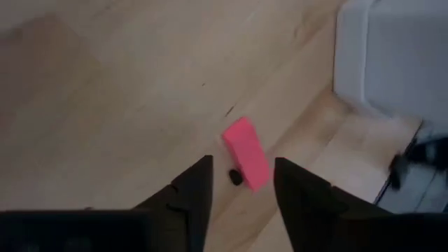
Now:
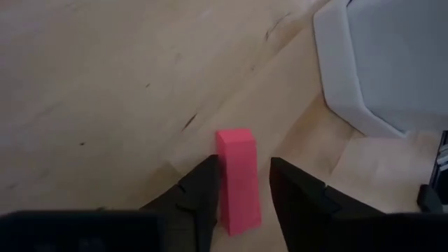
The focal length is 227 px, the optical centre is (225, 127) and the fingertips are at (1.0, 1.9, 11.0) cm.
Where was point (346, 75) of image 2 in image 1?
[355, 71]
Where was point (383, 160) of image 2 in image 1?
[370, 134]
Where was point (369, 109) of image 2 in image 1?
[369, 102]
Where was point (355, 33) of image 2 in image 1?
[371, 36]
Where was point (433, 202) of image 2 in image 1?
[402, 166]
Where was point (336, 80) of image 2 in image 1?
[345, 73]
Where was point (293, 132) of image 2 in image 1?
[302, 116]
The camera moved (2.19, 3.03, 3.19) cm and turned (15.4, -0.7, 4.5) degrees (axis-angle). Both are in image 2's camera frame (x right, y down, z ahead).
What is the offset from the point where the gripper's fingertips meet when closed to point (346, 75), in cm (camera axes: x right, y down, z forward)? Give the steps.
In image 1: (355, 71)
Lens distortion: small
Without the rotation = (355, 71) rotated by (-15.4, 0.7, -4.5) degrees = (352, 123)
Parallax in y = 123 − 75 = 48 px
Pixels from centre = 123 − 127 = -4 px
Depth = (focal length × move down − pixels from centre × move ahead) ÷ parallax = (227 × 3.03 − (-4) × 3.19) ÷ 48 = (687.81 − (-12.76)) ÷ 48 = 700.57 ÷ 48 = 14.6 cm
Right of the camera = (x − centre x) × depth ÷ focal length = (346 − 225) × 14.6 ÷ 227 = 7.8 cm
Down from the camera = (y − centre y) × depth ÷ focal length = (75 − 127) × 14.6 ÷ 227 = -3.3 cm
From the fingertips = (right, down, depth) − fingertips = (7.8, -3.3, 14.6) − (1.0, 1.9, 11.0) = (6.8, -5.2, 3.6) cm
Between the fingers? no
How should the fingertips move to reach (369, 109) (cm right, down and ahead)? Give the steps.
In image 1: (369, 102)
Lens distortion: small
Without the rotation = (369, 102) rotated by (-15.4, 0.7, -4.5) degrees = (373, 152)
Parallax in y = 152 − 109 = 43 px
Pixels from centre = 152 − 127 = 25 px
Depth = (focal length × move down − pixels from centre × move ahead) ÷ parallax = (227 × 3.03 − 25 × 3.19) ÷ 43 = (687.81 − 79.75) ÷ 43 = 608.06 ÷ 43 = 14.1 cm
Right of the camera ≈ 9.1 cm
Down from the camera ≈ -1.2 cm
From the fingertips = (right, down, depth) − fingertips = (9.1, -1.2, 14.1) − (1.0, 1.9, 11.0) = (8.1, -3.1, 3.1) cm
Between the fingers? no
